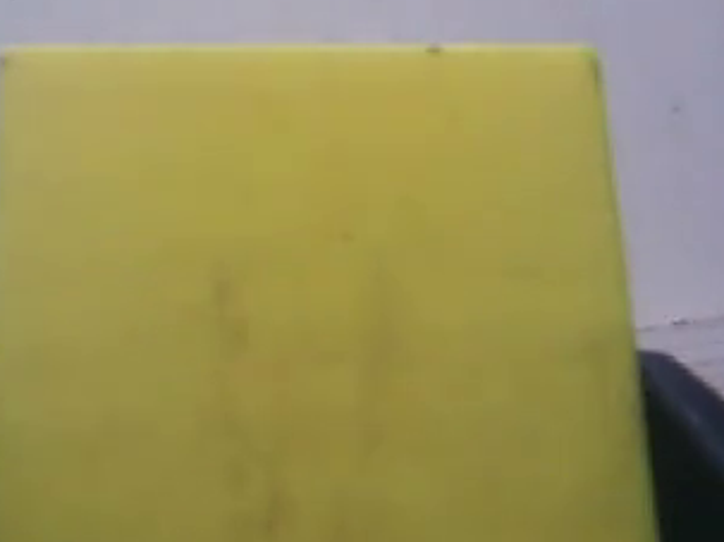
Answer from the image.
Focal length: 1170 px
[INFO] depth at the spot at pixel (5, 263): 10 cm
[INFO] camera-to-spot at pixel (194, 364) distance: 11 cm
[INFO] distance between the spot at pixel (371, 189) and the spot at pixel (686, 457): 4 cm
[INFO] estimated depth of the spot at pixel (371, 189): 11 cm
